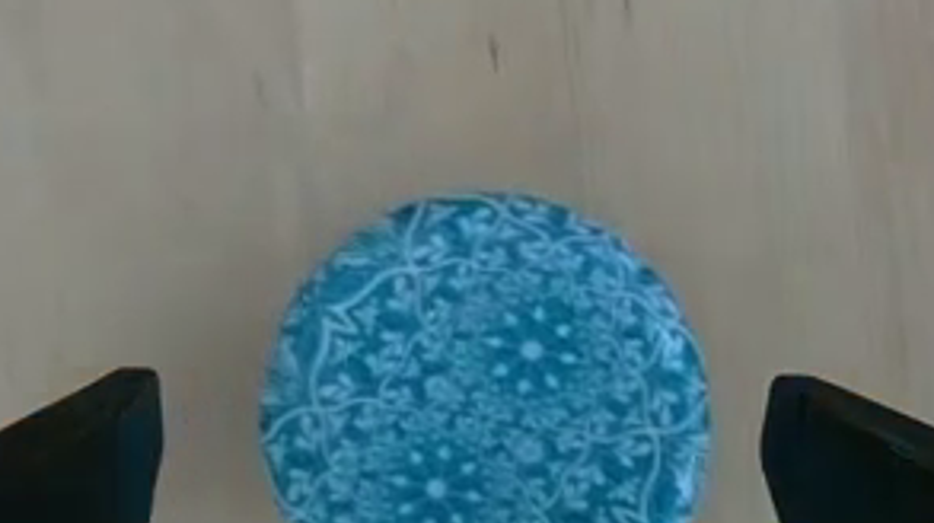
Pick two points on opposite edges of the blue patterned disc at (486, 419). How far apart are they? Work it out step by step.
Actual size ≈ 6.1 cm
Edges: (262, 419), (709, 419)
Size in the image = 709 - 262 = 447 px
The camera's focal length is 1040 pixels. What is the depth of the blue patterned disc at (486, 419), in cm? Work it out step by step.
Depth = focal length · actual size / size in the image = 1040 · 6.1 / 447 = 14.2 cm
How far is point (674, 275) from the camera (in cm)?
17.9
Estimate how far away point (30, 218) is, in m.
0.186
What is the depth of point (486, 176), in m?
0.181
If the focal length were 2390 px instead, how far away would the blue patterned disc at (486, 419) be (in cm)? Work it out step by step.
Depth = focal length · actual size / size in the image = 2390 · 6.1 / 447 = 32.6 cm
